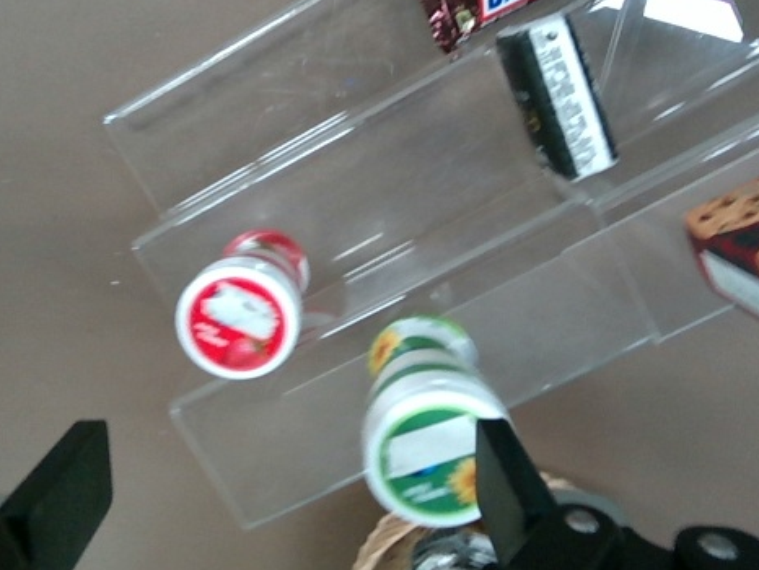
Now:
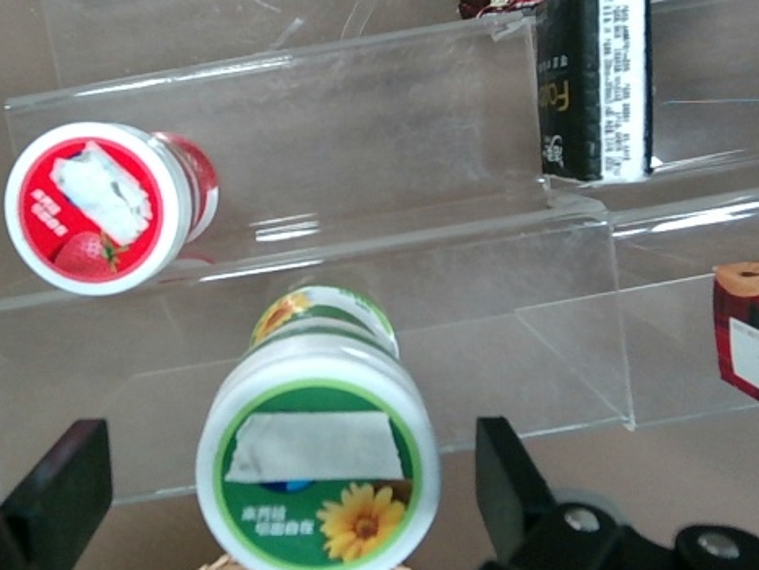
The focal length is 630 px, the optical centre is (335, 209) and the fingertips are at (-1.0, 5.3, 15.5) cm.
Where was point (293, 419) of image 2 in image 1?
[416, 434]
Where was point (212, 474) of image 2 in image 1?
[379, 477]
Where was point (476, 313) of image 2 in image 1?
[519, 299]
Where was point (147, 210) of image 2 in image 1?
[273, 313]
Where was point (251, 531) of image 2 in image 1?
[411, 502]
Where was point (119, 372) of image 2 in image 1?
[288, 413]
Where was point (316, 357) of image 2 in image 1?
[416, 394]
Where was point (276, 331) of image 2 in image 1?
[385, 369]
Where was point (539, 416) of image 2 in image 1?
[586, 356]
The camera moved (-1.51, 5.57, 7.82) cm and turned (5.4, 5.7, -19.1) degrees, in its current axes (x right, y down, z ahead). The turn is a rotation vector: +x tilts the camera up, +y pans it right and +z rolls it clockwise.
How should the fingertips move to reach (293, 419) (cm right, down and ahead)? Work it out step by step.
Match in image 1: (416, 434)
Lens distortion: small
Corrected for the turn = (416, 434) rotated by (-5.4, -5.7, 19.1) degrees = (265, 506)
Parallax in y = 506 - 419 = 87 px
Pixels from centre = 506 - 209 = 297 px
Depth = (focal length * move down - pixels from centre * move ahead) / parallax = (630 * 5.57 - 297 * 7.82) / 87 = (3509.1 - 2322.54) / 87 = 1186.56 / 87 = 13.6 cm
Right of the camera = (x - centre x) * depth / focal length = (293 - 335) * 13.6 / 630 = -0.9 cm
Down from the camera = (y - centre y) * depth / focal length = (419 - 209) * 13.6 / 630 = 4.5 cm
Offset = (right, down, depth) - fingertips = (-0.9, 4.5, 13.6) - (-1.0, 5.3, 15.5) = (0.1, -0.8, -1.9) cm
Between the fingers? yes
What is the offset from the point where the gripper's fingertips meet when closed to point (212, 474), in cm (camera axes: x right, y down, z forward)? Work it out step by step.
Match in image 1: (379, 477)
Lens distortion: small
Corrected for the turn = (379, 477) rotated by (-5.4, -5.7, 19.1) degrees = (213, 540)
Parallax in y = 540 - 474 = 66 px
Pixels from centre = 540 - 209 = 331 px
Depth = (focal length * move down - pixels from centre * move ahead) / parallax = (630 * 5.57 - 331 * 7.82) / 66 = (3509.1 - 2588.42) / 66 = 920.68 / 66 = 13.9 cm
Right of the camera = (x - centre x) * depth / focal length = (212 - 335) * 13.9 / 630 = -2.7 cm
Down from the camera = (y - centre y) * depth / focal length = (474 - 209) * 13.9 / 630 = 5.8 cm
Offset = (right, down, depth) - fingertips = (-2.7, 5.8, 13.9) - (-1.0, 5.3, 15.5) = (-1.7, 0.5, -1.6) cm
Between the fingers? yes
